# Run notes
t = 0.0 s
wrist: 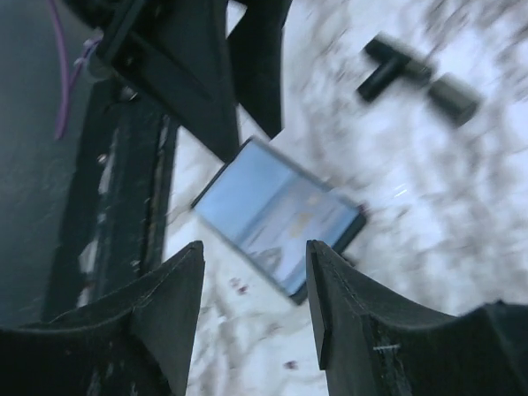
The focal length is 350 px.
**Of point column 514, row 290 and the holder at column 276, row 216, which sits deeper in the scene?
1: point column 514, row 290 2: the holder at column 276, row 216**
2

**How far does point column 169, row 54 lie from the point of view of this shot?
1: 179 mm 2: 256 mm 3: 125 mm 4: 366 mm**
1

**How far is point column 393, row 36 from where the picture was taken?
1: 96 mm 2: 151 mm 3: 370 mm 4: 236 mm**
3

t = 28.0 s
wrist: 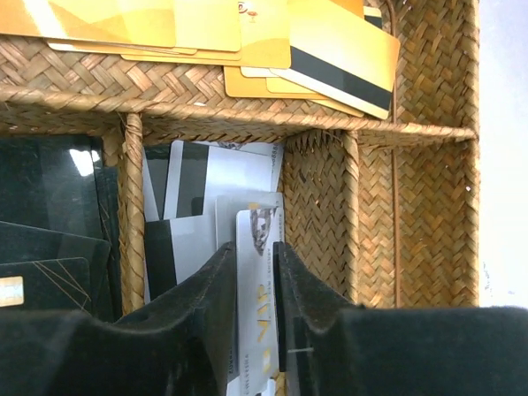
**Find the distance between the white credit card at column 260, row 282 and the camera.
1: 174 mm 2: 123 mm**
1

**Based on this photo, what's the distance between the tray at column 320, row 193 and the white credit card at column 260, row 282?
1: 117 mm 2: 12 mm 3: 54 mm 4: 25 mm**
3

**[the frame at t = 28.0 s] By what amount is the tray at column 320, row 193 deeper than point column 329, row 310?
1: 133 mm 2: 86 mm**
2

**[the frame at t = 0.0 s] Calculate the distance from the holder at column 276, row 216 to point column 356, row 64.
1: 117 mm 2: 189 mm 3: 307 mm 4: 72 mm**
2

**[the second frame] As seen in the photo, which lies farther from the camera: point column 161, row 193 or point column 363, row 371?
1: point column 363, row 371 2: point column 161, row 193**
2

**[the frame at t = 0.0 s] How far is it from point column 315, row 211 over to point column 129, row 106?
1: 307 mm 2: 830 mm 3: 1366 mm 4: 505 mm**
1

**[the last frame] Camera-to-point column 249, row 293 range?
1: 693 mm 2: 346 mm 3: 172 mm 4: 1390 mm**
3

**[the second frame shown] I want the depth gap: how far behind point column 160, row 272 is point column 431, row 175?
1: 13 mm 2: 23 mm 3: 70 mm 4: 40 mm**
4

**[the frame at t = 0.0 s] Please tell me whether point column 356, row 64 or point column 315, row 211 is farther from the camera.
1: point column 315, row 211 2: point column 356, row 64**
2

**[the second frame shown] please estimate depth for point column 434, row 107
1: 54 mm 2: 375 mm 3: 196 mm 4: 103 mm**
3

